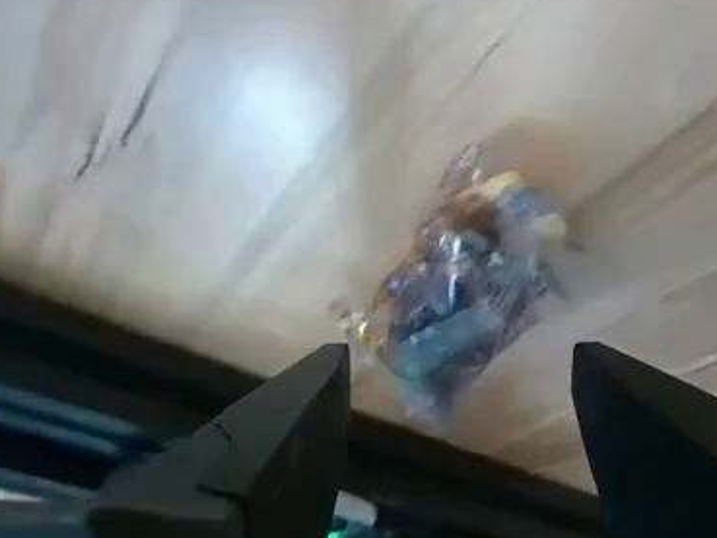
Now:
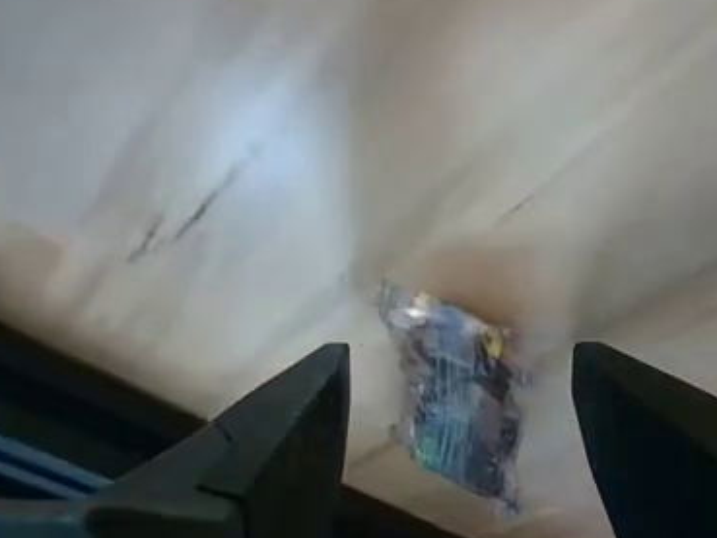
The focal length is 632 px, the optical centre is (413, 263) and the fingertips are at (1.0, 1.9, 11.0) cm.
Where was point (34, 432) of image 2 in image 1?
[10, 372]
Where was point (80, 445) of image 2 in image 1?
[64, 385]
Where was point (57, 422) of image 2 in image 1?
[34, 362]
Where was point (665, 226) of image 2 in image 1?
[653, 62]
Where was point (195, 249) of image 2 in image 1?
[145, 155]
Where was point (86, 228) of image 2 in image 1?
[24, 145]
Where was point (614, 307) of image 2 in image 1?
[611, 166]
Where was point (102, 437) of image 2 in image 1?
[86, 376]
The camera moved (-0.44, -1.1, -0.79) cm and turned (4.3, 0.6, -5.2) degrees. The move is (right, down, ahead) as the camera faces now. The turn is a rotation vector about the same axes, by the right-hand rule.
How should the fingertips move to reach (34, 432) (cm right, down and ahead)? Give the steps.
Same point in image 1: (10, 372)
Lens distortion: small
Corrected for the turn = (10, 372) rotated by (-4.3, -0.6, 5.2) degrees = (-16, 384)
Parallax in x = -16 - 34 = -50 px
Pixels from centre = -16 - 413 = -429 px
Depth = (focal length * move right - pixels from centre * move ahead) / parallax = (632 * (-0.44) - (-429) * (-0.79)) / (-50) = (-278.08 - 338.91) / (-50) = -616.99 / (-50) = 12.3 cm
Right of the camera = (x - centre x) * depth / focal length = (34 - 413) * 12.3 / 632 = -7.4 cm
Down from the camera = (y - centre y) * depth / focal length = (432 - 263) * 12.3 / 632 = 3.3 cm
From the fingertips = (right, down, depth) - fingertips = (-7.4, 3.3, 12.3) - (1.0, 1.9, 11.0) = (-8.4, 1.4, 1.3) cm
Between the fingers? no
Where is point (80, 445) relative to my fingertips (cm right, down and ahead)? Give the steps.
Same point in image 1: (64, 385)
Lens distortion: small
Corrected for the turn = (64, 385) rotated by (-4.3, -0.6, 5.2) degrees = (38, 402)
Parallax in y = 402 - 445 = -43 px
Pixels from centre = 402 - 263 = 139 px
Depth = (focal length * move down - pixels from centre * move ahead) / parallax = (632 * (-1.1) - 139 * (-0.79)) / (-43) = (-695.2 - (-109.81)) / (-43) = -585.39 / (-43) = 13.6 cm
Right of the camera = (x - centre x) * depth / focal length = (80 - 413) * 13.6 / 632 = -7.2 cm
Down from the camera = (y - centre y) * depth / focal length = (445 - 263) * 13.6 / 632 = 3.9 cm
From the fingertips = (right, down, depth) - fingertips = (-7.2, 3.9, 13.6) - (1.0, 1.9, 11.0) = (-8.2, 2.0, 2.6) cm
Between the fingers? no
